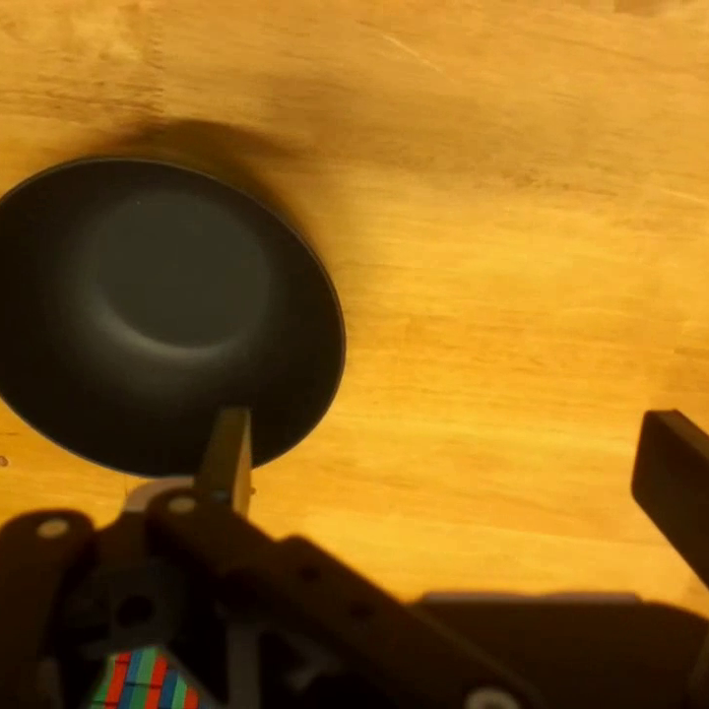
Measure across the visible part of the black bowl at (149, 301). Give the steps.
Physical size ≈ 15.4 cm
Edge pixels: (107, 465), (196, 171)
Size in pixels = sqrt((196 - 107)^2 + (465 - 171)^2) = 307 px
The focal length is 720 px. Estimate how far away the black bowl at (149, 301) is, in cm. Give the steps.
Distance = focal length * physical size / size in pixels = 720 * 15.4 / 307 = 36.1 cm
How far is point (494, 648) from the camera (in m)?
0.086
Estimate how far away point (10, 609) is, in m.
0.090
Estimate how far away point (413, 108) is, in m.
0.321
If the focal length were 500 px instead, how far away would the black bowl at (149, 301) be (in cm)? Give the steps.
Distance = focal length * physical size / size in pixels = 500 * 15.4 / 307 = 25.1 cm
